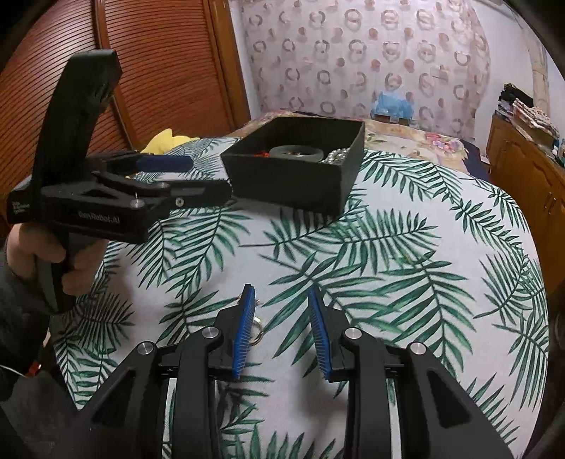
Looking through the camera, the point at column 307, row 58 is about 150.3 cm away.
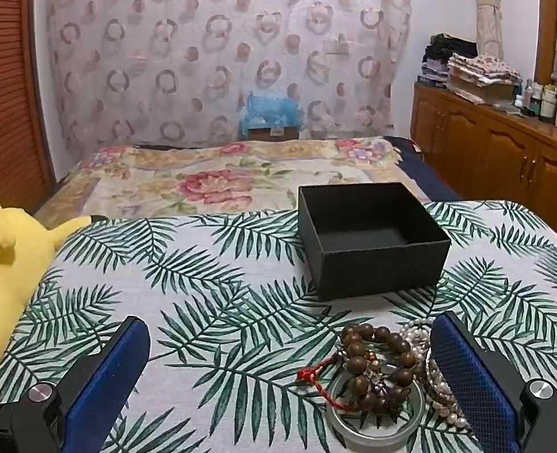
Looking through the camera, the point at column 271, row 213 is about 45.4 cm away.
